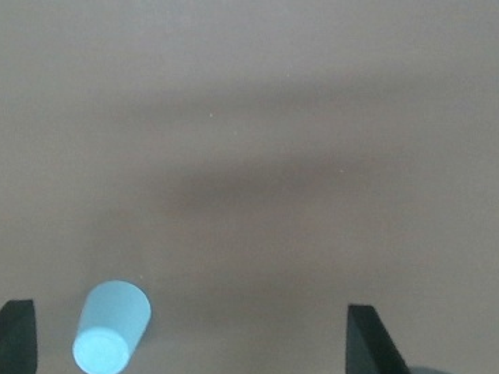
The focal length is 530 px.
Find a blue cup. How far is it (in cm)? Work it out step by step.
Position in the image: (112, 329)
Edge pixels: (86, 373), (130, 284)
Size in the image = sqrt((130 - 86)**2 + (373 - 284)**2) = 99 px
Actual size ~ 10.3 cm
Depth = focal length * actual size / size in the image = 530 * 10.3 / 99 = 55.1 cm
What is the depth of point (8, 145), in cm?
56.9
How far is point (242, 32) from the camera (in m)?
0.546
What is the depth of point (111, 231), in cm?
58.9
